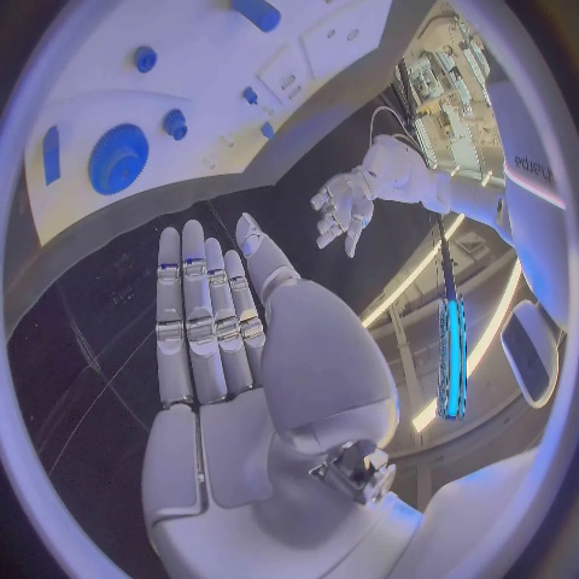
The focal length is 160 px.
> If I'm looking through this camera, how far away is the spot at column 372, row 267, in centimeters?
about 118.8 cm
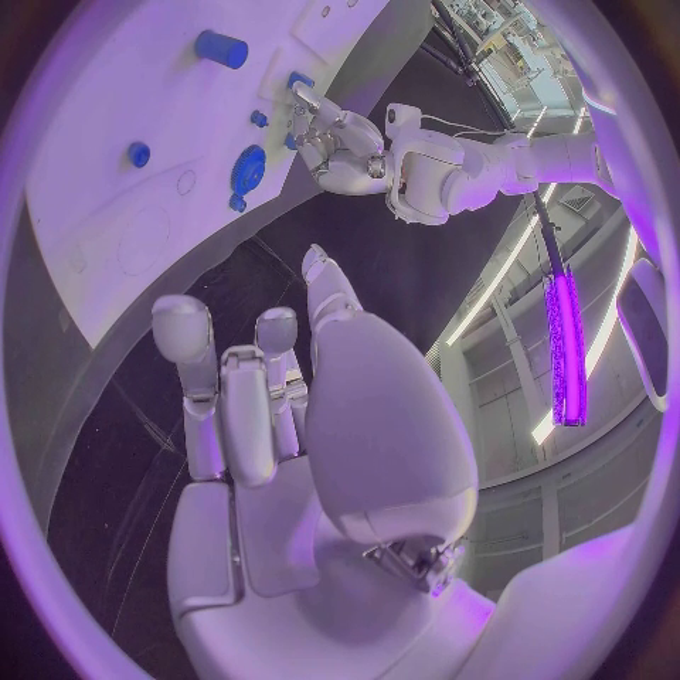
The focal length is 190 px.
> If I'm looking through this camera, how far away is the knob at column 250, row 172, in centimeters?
about 19.9 cm
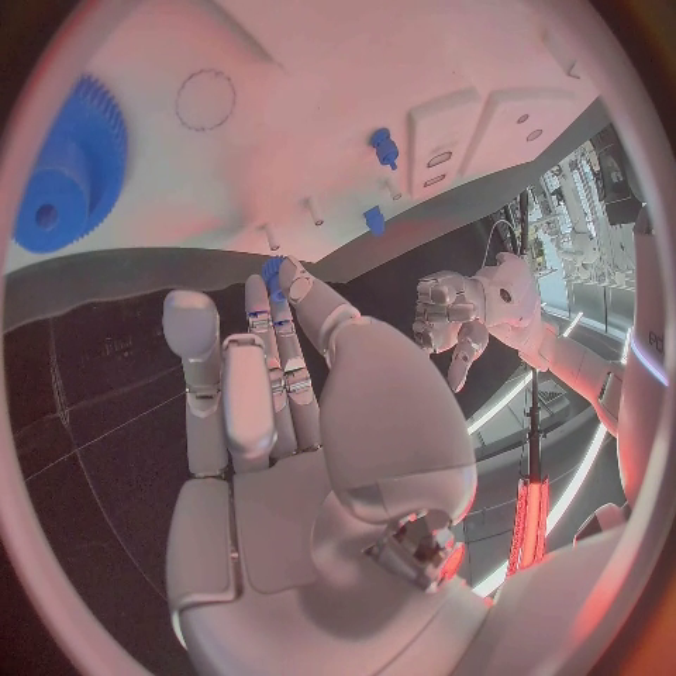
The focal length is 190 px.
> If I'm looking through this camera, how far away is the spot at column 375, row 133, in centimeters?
about 9.1 cm
